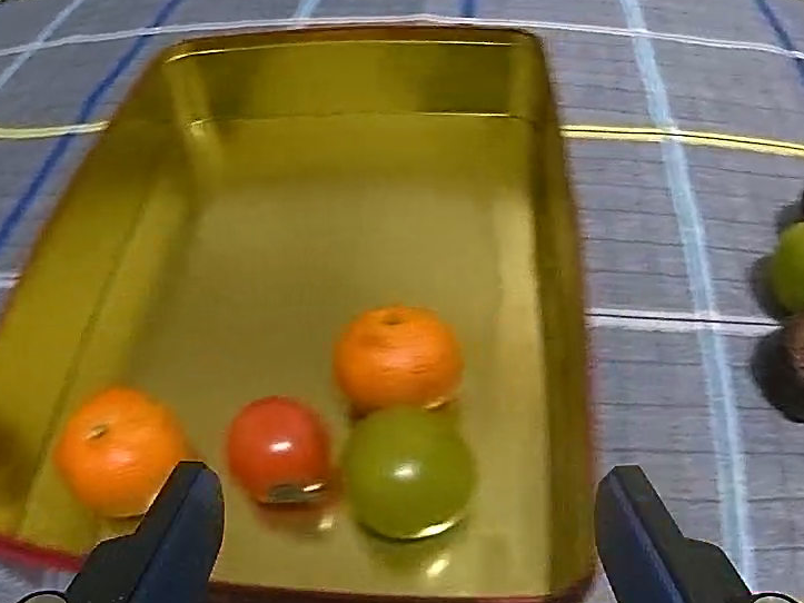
Does the red tomato at 276,448 have a width larger than 1 centimetre?
A) Yes B) No
Answer: A) Yes
Hey, the place where the red tomato at 276,448 is: how would the green tomato at 408,473 have to move to get there, in the camera's left/right, up/down and forward/back?
A) 3.7 centimetres to the right / 0.3 centimetres up / 1.1 centimetres forward B) 3.7 centimetres to the left / 0.3 centimetres up / 1.1 centimetres forward
Answer: B) 3.7 centimetres to the left / 0.3 centimetres up / 1.1 centimetres forward
To place the red tomato at 276,448 at the mandarin, which direction across the image would it travel, left or right?
A) right B) left
Answer: B) left
